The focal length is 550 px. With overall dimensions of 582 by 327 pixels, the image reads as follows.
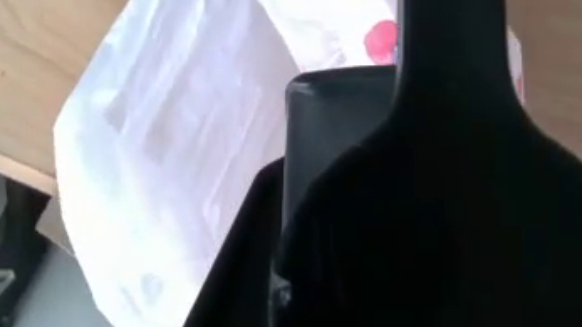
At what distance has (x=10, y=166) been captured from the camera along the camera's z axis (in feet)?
2.195

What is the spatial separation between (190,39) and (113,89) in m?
0.070

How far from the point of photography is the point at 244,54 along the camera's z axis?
43.0cm

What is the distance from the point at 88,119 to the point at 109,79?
0.099ft

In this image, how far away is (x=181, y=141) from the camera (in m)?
0.394

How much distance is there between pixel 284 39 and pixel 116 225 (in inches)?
7.85

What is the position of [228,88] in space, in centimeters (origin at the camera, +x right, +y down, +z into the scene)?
(-4.5, -5.5, 41.9)

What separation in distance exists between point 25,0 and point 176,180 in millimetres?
370

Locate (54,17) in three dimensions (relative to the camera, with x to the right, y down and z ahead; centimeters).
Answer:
(-26.4, -16.2, 65.1)

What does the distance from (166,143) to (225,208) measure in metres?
0.070

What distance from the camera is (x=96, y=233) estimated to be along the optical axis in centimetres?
30.9

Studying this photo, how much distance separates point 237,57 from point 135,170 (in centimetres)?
12.3

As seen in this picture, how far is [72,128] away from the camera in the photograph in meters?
0.336

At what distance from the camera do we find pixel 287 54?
1.451 feet

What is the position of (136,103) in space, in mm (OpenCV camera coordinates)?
(-97, -38, 362)

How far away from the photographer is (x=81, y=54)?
2.245 ft

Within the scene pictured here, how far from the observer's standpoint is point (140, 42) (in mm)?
366

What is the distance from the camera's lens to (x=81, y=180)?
32.3 centimetres
